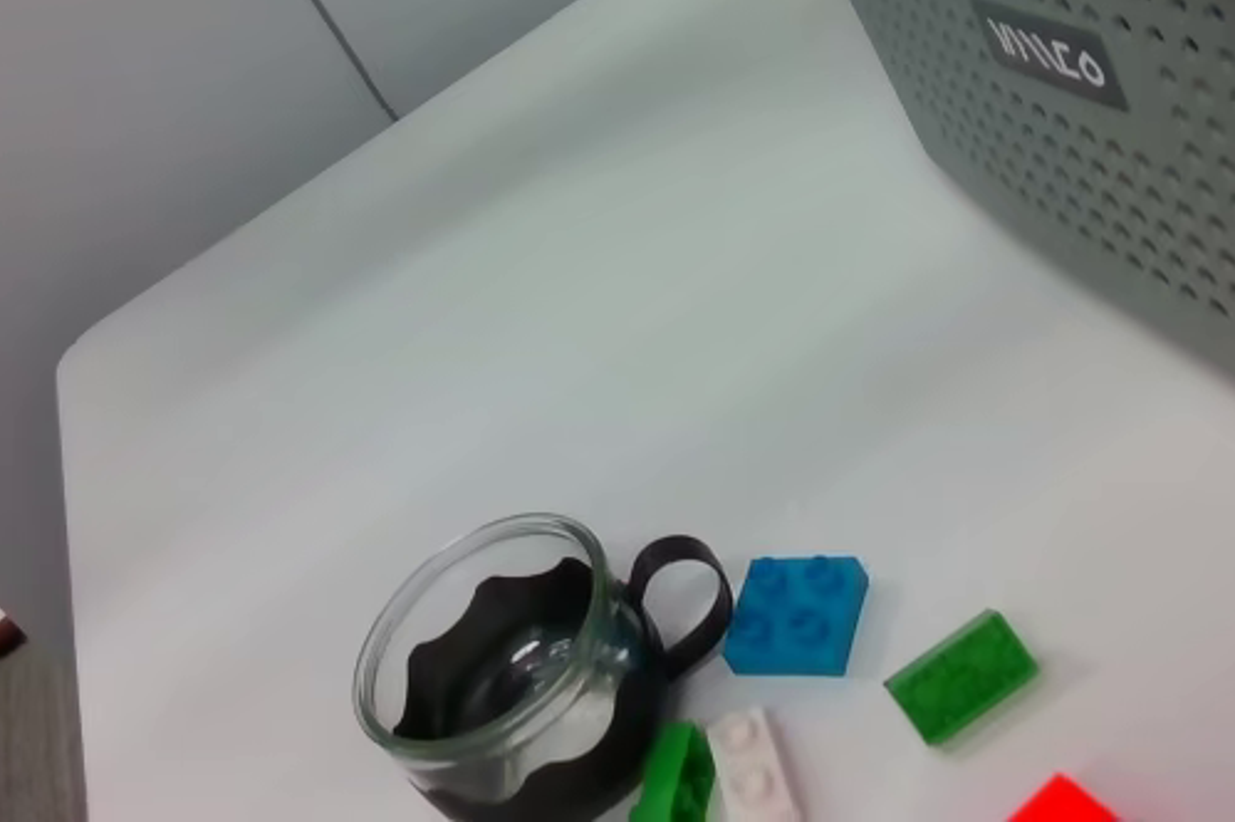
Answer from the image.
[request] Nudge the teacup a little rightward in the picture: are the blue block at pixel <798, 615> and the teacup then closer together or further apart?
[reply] Closer together
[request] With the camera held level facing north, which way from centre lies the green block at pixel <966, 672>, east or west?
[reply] East
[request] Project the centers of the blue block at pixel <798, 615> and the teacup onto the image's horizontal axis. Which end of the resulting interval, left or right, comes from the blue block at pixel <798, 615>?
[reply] Right
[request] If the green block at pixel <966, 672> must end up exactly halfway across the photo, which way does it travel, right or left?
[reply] Left
